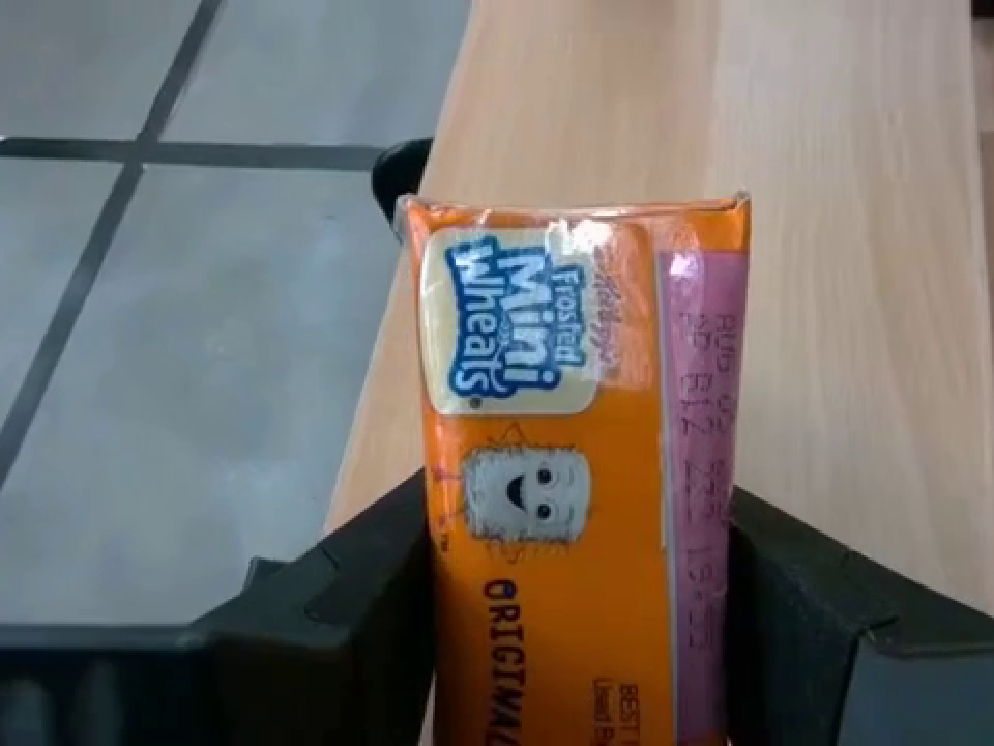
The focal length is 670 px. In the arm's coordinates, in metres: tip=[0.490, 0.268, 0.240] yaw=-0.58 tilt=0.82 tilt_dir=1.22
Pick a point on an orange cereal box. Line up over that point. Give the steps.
Orange cereal box: at (580, 301)
Spot straight below the gripper: (571, 496)
Error right in the picture ≈ 0.009 m
Error up in the picture ≈ 0.010 m
Picture right, in the arm's axes = (cos(yaw), sin(yaw)) = (cos(-0.58), sin(-0.58)) = (0.836, -0.548)
Picture up, in the arm's axes = (-sin(yaw), cos(yaw)) = (0.548, 0.836)
Move = error right × picture right + error up × picture up = 0.009 × (0.836, -0.548) + 0.010 × (0.548, 0.836) = (0.013, 0.003) m
New position = tip + move = (0.490, 0.268) + (0.013, 0.003) = (0.503, 0.271) m
Distance to move = √(0.013² + 0.003²) = 0.013 m
Lined up before moving (within 0.02 m)? 0.013 < 0.02, so yes
